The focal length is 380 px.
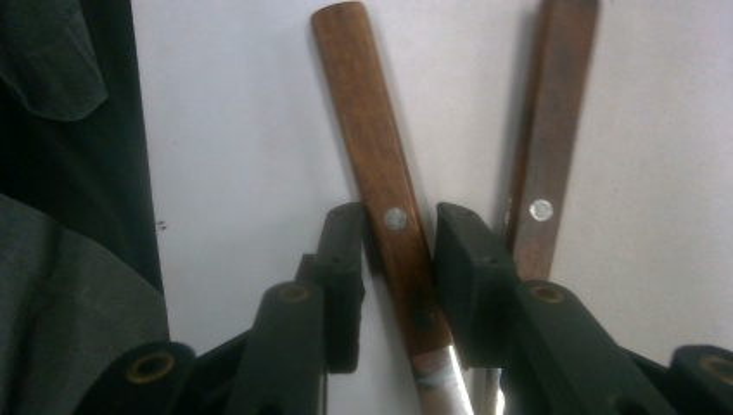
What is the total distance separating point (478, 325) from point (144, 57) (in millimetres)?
119

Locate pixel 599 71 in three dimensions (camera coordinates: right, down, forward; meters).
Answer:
(0.071, -0.041, 0.114)

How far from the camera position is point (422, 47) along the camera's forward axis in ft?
0.37

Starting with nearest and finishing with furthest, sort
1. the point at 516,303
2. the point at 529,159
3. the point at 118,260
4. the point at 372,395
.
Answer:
the point at 516,303, the point at 529,159, the point at 372,395, the point at 118,260

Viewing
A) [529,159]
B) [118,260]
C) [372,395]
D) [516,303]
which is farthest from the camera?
[118,260]

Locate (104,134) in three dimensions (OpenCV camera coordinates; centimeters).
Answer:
(-11.7, -3.3, 16.7)

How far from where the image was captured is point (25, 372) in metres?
0.15

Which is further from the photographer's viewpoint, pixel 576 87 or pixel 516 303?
pixel 576 87

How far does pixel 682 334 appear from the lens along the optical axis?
0.373 feet

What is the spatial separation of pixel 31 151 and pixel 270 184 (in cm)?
13.2

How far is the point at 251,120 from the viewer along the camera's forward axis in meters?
0.11

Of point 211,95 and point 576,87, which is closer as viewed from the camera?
point 576,87

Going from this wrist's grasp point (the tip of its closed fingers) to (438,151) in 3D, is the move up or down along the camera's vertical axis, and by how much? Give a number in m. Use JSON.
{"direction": "up", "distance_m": 0.024}

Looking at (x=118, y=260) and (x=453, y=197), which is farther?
(x=118, y=260)

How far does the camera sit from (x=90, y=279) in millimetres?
164

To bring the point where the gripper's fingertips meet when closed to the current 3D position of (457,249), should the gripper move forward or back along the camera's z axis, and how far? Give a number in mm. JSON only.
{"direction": "back", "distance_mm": 35}

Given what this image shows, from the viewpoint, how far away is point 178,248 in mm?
113

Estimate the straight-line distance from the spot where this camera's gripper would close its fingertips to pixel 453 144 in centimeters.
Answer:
3.1

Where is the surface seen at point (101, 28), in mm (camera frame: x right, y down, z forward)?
(-122, -82, 171)

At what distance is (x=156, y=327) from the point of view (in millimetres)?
166

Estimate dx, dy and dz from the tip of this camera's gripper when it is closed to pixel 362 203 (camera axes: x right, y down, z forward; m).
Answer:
(-0.010, -0.008, -0.013)

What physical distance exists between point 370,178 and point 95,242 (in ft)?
0.48

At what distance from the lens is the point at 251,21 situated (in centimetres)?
11.3

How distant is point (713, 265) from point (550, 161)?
71mm

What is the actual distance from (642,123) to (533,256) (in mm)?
62

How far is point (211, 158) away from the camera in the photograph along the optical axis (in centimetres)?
11.3
